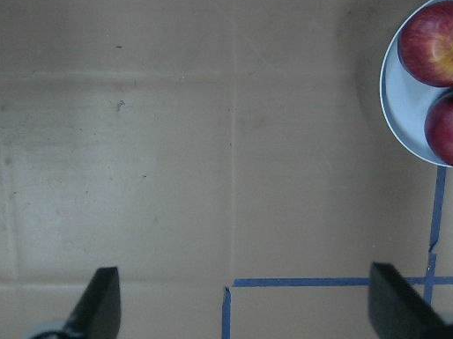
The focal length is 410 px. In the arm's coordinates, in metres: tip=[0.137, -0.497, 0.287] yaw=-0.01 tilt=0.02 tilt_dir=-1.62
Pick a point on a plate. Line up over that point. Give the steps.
Plate: at (406, 99)
Where the gripper would land: (224, 150)
Gap right in the image ≈ 0.193 m
Gap up in the image ≈ 0.054 m
Image right, in the arm's axes = (cos(yaw), sin(yaw)) = (cos(-0.01), sin(-0.01)) = (1.000, -0.010)
Image up, in the arm's axes = (-sin(yaw), cos(yaw)) = (0.010, 1.000)
Move = gap right × image right + gap up × image up = 0.193 × (1.000, -0.010) + 0.054 × (0.010, 1.000) = (0.194, 0.052) m
Target = tip + move = (0.137, -0.497) + (0.194, 0.052) = (0.331, -0.445) m
Distance to move = √(0.194² + 0.052²) = 0.201 m
Lined up to begin with (within 0.02 m)? 0.201 ≥ 0.02, so no
